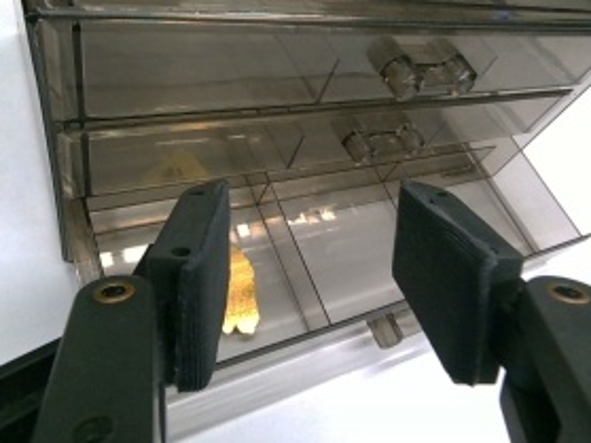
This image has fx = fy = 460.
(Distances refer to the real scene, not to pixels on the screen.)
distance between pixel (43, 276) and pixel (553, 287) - 15.8 cm
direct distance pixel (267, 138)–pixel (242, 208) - 5.4 cm
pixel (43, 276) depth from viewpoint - 16.1 cm
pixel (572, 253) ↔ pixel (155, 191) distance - 23.3 cm
